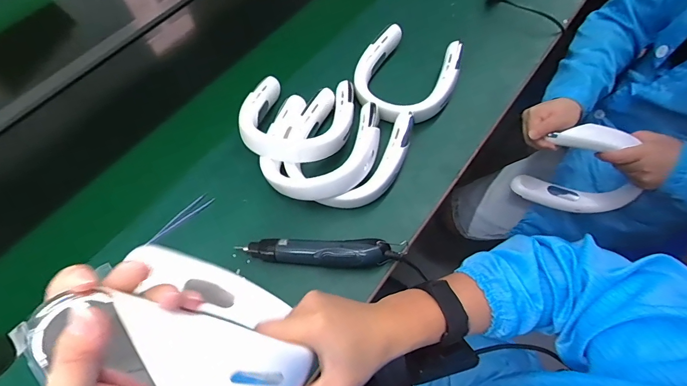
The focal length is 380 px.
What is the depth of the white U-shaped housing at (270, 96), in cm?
63.9
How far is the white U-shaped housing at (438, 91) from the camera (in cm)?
70.7
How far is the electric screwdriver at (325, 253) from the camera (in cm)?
56.2
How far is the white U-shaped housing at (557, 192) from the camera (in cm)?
72.0
